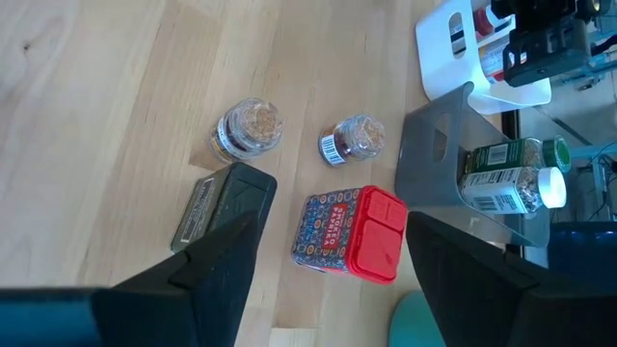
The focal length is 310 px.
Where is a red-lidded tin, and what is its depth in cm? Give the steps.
Location: (348, 242)
Endpoints: (342, 272), (360, 189)
Size in the image = √((360 - 342)² + (272 - 189)²) = 85 px
True size ≈ 6.2 cm
Depth = focal length × true size / size in the image = 310 × 6.2 / 85 = 22.6 cm
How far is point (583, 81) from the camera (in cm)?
330.9
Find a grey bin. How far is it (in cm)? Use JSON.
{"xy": [446, 129], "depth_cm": 31.7}
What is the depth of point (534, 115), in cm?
262.1
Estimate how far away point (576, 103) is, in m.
3.167
